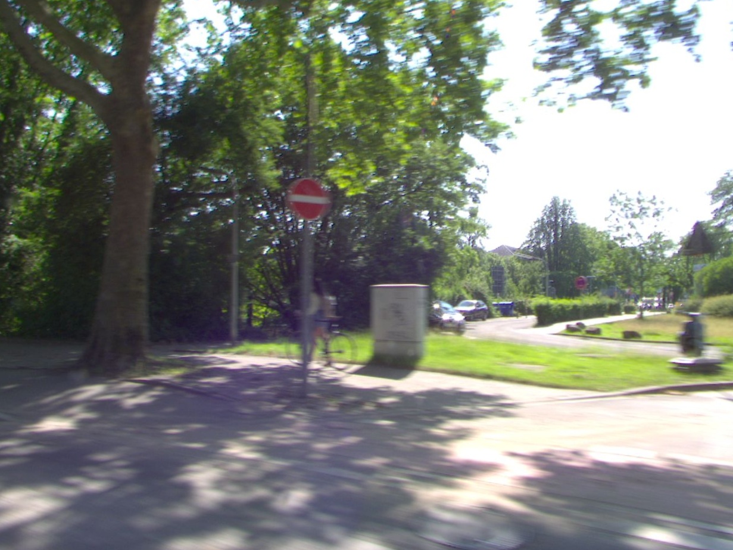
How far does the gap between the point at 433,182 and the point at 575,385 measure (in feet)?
73.5

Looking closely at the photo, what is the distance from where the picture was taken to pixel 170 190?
55.4 ft

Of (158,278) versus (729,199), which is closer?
(158,278)

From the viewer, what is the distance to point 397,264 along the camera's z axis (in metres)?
22.3

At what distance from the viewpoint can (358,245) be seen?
23380 mm

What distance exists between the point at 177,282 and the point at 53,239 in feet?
12.0

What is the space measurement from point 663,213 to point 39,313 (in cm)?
3755

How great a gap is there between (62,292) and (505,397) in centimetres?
1350

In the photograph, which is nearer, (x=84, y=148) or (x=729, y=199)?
(x=84, y=148)

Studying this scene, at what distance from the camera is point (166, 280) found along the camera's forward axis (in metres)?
17.6

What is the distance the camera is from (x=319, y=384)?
9.43 metres

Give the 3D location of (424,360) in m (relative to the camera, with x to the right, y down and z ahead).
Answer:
(1.14, 1.60, 11.36)

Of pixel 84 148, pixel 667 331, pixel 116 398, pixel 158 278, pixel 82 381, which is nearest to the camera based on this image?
pixel 116 398

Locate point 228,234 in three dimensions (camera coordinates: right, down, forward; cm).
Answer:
(-401, -113, 1714)

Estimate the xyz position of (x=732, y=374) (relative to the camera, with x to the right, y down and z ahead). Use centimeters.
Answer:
(656, 171, 1039)

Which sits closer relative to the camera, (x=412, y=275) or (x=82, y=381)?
(x=82, y=381)

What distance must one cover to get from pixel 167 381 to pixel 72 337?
956 centimetres

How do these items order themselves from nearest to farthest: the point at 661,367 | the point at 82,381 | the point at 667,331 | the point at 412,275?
the point at 82,381
the point at 661,367
the point at 412,275
the point at 667,331

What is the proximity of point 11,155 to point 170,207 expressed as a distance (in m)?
6.18

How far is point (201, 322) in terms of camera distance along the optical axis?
59.5 feet

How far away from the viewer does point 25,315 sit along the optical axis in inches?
716

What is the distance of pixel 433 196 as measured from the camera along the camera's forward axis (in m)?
31.0

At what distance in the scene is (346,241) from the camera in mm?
21223
